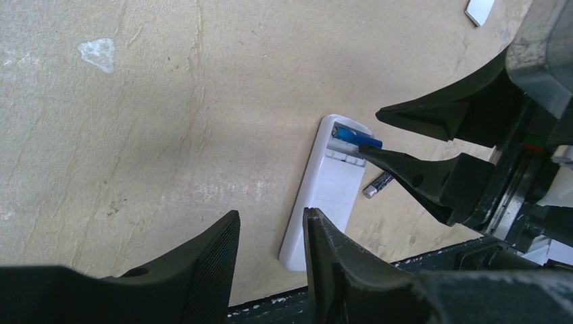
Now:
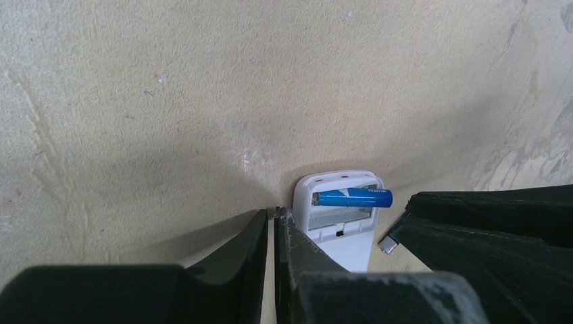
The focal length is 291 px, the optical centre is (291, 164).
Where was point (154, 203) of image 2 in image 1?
[239, 101]
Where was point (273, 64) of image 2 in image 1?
[318, 38]
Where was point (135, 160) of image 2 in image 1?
[237, 69]
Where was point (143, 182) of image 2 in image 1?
[237, 85]
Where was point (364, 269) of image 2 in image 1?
[354, 198]
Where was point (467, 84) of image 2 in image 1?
[429, 89]
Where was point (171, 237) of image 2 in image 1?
[242, 129]
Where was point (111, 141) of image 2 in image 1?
[229, 53]
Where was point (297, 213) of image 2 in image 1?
[318, 136]
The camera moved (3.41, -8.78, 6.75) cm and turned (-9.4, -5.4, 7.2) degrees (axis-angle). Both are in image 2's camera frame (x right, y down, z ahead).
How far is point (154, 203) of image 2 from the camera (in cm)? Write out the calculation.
Match in image 1: (239, 101)
Lens distortion: small
With the camera's turn undone = (239, 101) rotated by (9.4, 5.4, -7.2) degrees = (254, 56)
Disparity in y = 56 - 203 = -147 px
Pixels from centre = 56 - 164 = -108 px
Depth = (focal length × move down - pixels from centre × move ahead) / disparity = (291 × (-8.78) - (-108) × 6.75) / (-147) = (-2554.98 - (-729)) / (-147) = -1825.98 / (-147) = 12.4 cm
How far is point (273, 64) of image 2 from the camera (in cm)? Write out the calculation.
Match in image 1: (318, 38)
Lens distortion: small
With the camera's turn undone = (318, 38) rotated by (9.4, 5.4, -7.2) degrees = (329, -30)
Disparity in y = -30 - 64 = -94 px
Pixels from centre = -30 - 164 = -194 px
Depth = (focal length × move down - pixels from centre × move ahead) / disparity = (291 × (-8.78) - (-194) × 6.75) / (-94) = (-2554.98 - (-1309.5)) / (-94) = -1245.48 / (-94) = 13.2 cm
